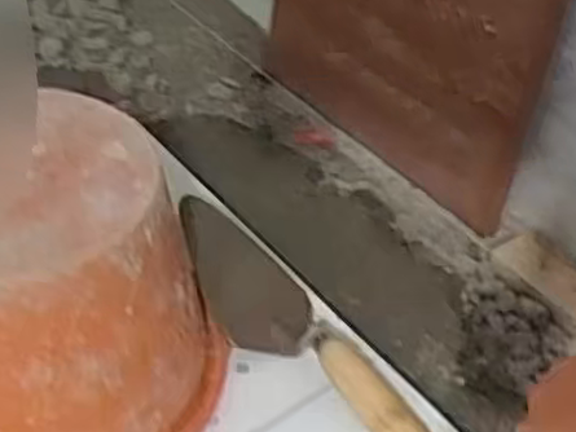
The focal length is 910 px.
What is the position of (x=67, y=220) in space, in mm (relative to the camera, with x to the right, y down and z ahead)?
(-140, 2, 599)

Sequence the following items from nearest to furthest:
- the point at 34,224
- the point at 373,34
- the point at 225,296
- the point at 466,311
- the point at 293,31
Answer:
1. the point at 34,224
2. the point at 225,296
3. the point at 466,311
4. the point at 373,34
5. the point at 293,31

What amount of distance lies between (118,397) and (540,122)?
545 millimetres

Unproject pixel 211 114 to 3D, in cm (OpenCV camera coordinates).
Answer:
(-9.3, -12.5, 113.0)

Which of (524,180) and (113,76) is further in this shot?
(113,76)

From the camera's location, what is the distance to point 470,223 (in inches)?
40.96

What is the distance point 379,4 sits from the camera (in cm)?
102.1

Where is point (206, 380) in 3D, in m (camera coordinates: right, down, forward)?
(-0.064, 0.131, 0.742)

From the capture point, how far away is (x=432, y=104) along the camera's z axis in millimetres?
992

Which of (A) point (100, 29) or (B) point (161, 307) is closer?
(B) point (161, 307)

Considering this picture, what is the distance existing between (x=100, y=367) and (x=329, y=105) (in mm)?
604

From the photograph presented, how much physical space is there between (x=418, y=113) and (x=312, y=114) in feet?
0.604

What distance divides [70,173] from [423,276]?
0.426 metres

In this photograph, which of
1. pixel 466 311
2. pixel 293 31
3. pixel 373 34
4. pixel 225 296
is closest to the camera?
pixel 225 296

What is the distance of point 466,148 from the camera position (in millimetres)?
997

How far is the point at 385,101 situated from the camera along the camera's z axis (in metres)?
1.050

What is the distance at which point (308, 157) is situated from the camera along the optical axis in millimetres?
1081

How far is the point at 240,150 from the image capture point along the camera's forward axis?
106.8 centimetres

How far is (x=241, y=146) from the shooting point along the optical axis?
1.074 m

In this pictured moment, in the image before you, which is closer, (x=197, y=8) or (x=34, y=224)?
(x=34, y=224)

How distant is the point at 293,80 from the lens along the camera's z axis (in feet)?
3.876

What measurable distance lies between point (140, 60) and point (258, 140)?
231 mm

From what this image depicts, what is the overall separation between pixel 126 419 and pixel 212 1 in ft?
2.773
